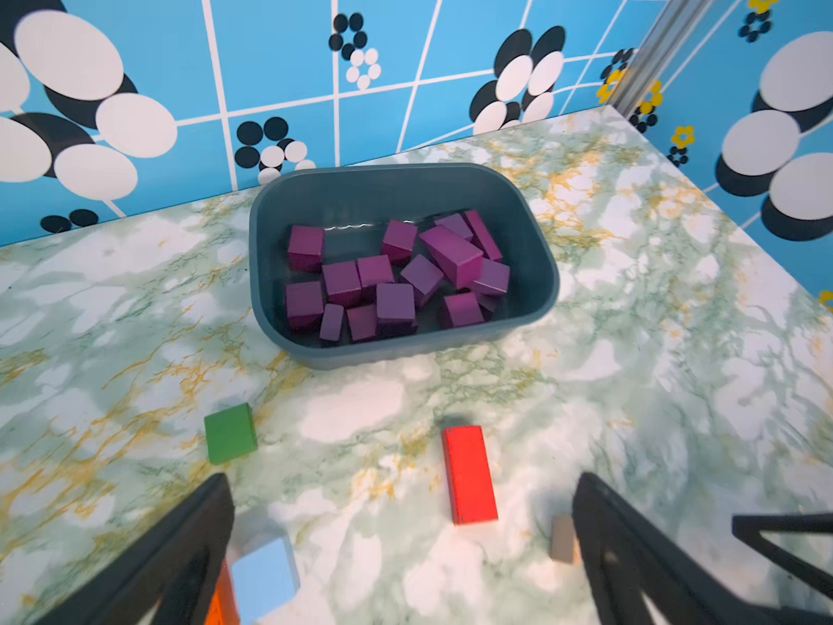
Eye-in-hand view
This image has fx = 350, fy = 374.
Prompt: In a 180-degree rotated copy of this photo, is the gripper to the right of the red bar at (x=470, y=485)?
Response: Yes

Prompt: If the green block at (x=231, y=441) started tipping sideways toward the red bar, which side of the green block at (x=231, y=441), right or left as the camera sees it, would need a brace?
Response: Right

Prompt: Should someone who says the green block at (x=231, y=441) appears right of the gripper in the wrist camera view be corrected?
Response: Yes

